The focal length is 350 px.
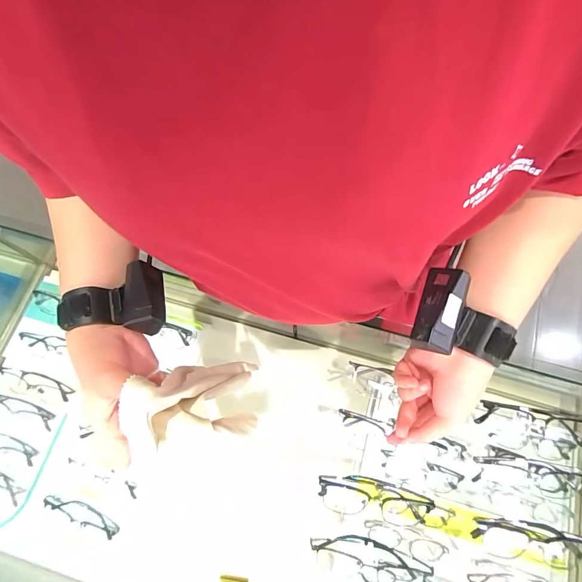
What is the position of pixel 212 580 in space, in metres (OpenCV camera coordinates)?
(-0.131, 0.489, 0.575)

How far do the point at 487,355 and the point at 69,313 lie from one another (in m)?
0.361

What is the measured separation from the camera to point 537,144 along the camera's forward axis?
17.1 centimetres

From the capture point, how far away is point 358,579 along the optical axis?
22.19 inches

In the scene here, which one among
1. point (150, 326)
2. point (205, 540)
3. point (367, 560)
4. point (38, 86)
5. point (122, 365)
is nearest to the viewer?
point (38, 86)

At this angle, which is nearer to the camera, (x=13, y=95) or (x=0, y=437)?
(x=13, y=95)

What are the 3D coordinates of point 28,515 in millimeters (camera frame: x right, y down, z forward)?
(-453, 389, 597)

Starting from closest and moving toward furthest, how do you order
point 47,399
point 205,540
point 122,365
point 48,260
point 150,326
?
1. point 122,365
2. point 150,326
3. point 205,540
4. point 47,399
5. point 48,260

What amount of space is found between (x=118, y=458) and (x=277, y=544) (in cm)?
32.5

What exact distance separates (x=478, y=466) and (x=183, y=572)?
0.536 metres

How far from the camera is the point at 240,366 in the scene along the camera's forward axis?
432 mm

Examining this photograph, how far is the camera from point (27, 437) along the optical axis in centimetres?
65.6

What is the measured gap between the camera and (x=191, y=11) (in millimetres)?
135

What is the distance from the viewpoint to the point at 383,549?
1.332 feet

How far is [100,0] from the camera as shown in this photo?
0.459 feet

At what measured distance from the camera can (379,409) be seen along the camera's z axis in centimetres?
65.3

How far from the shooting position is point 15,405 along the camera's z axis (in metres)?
0.672

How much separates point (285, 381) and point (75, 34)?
61.8 centimetres

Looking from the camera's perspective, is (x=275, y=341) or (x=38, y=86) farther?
(x=275, y=341)

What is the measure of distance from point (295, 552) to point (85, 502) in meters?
0.381

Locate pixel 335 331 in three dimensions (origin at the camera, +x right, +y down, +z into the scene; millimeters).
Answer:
(89, 82, 705)

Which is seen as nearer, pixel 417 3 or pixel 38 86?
pixel 417 3
